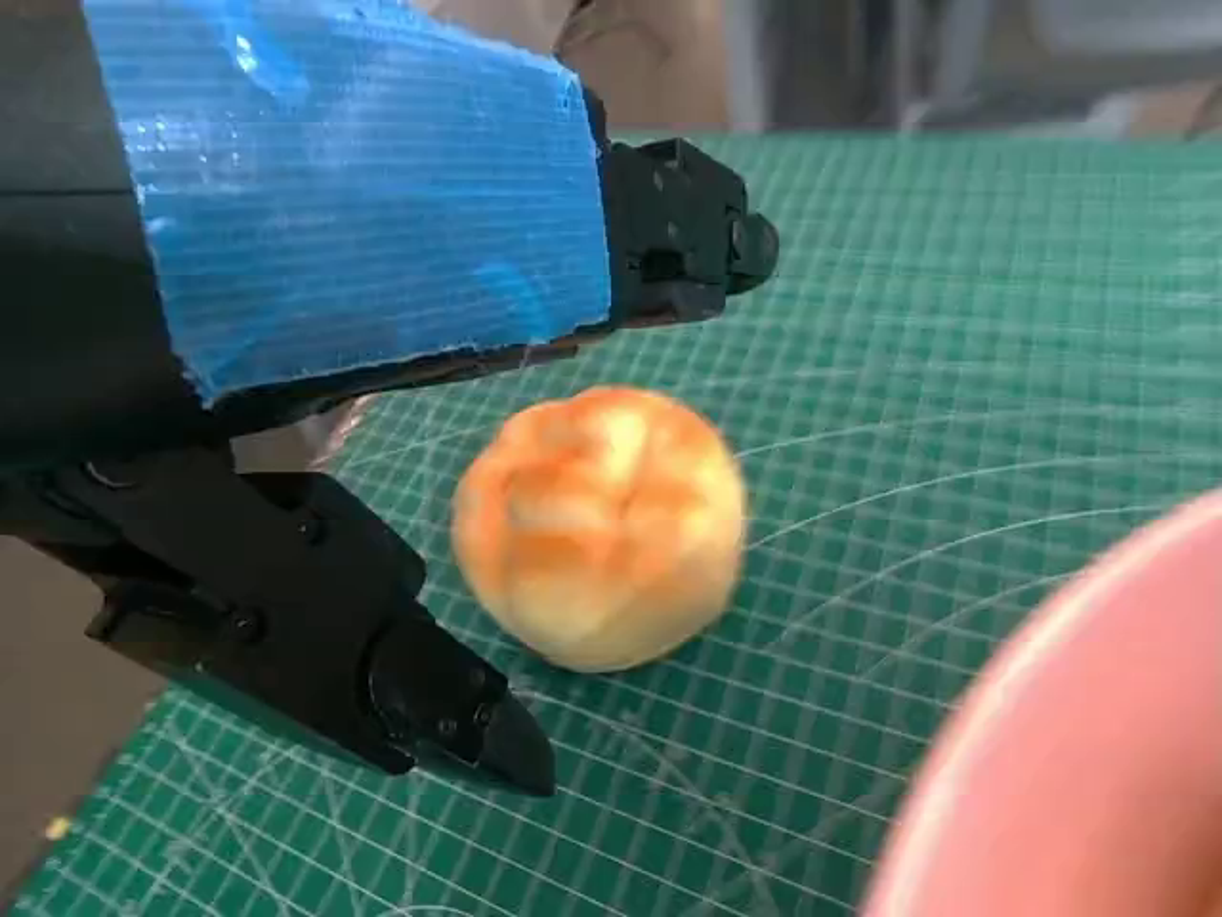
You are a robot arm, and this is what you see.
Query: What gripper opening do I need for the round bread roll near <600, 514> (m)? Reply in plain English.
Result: The round bread roll near <600, 514> has a width of 0.076 m.
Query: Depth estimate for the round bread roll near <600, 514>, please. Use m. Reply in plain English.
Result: In this image, the depth of the round bread roll near <600, 514> is roughly 0.180 m.
